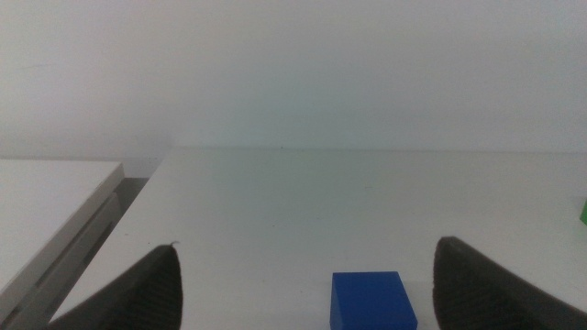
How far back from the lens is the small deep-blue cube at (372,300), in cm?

29.0 centimetres

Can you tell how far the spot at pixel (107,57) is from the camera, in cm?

58.4 centimetres

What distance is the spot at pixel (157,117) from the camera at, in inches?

24.6 inches

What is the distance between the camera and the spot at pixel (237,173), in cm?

56.9 centimetres

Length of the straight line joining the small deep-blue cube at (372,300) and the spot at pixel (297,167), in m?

0.313 metres

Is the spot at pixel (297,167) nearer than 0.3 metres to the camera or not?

no

